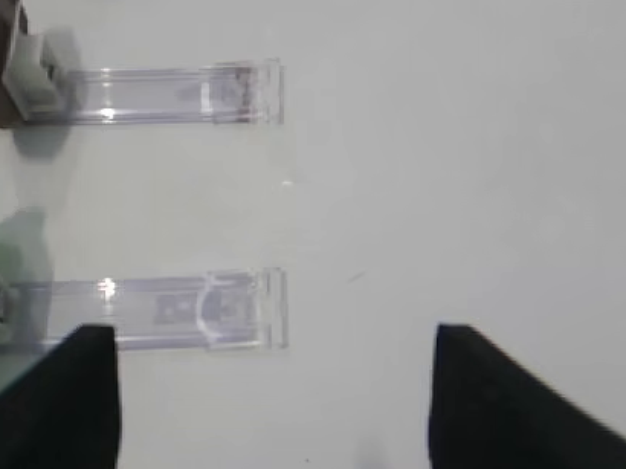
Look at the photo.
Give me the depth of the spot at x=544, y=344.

349 mm.

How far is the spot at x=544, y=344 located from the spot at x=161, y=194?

200 mm.

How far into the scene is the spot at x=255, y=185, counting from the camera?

384 mm.

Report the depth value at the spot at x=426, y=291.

360 mm.

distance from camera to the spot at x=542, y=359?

346 mm.

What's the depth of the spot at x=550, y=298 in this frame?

359 mm.

